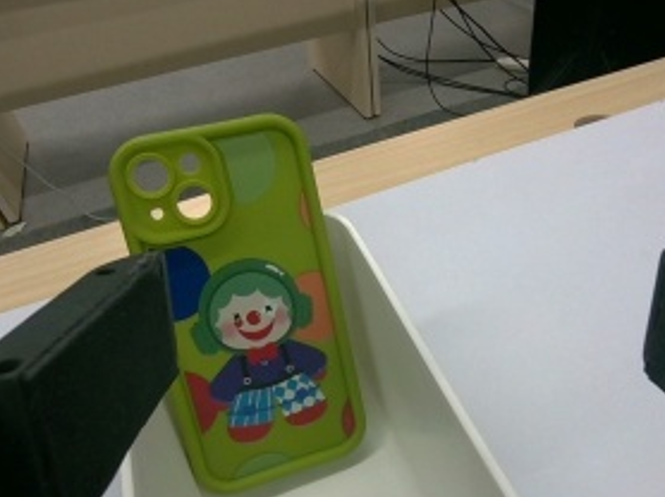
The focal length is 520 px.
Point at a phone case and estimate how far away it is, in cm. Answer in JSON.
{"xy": [269, 412], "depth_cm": 21.8}
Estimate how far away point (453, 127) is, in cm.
50.1
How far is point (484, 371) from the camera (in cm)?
26.6
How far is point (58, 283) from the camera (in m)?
0.363
